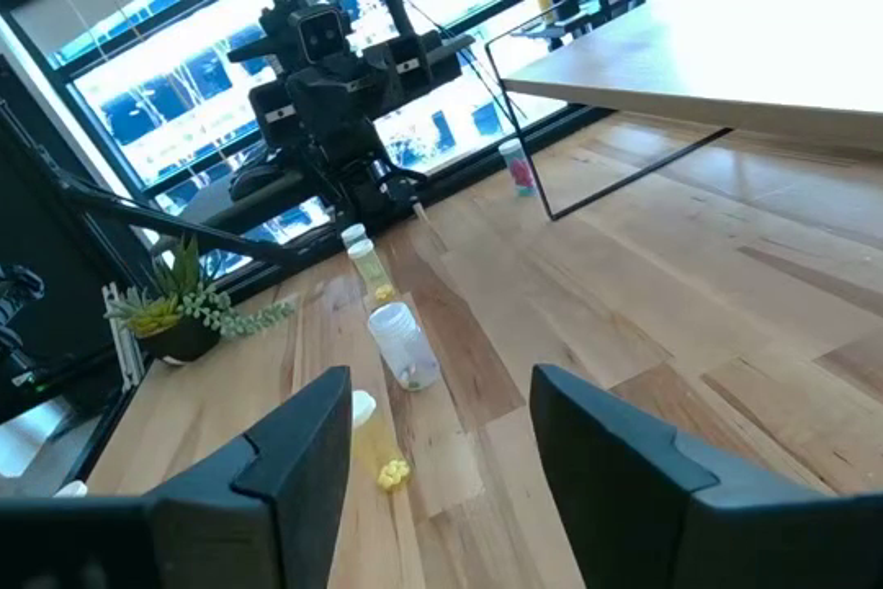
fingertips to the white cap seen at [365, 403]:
7.8 in
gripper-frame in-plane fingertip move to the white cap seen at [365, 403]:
left by 1.2 in, down by 4.2 in
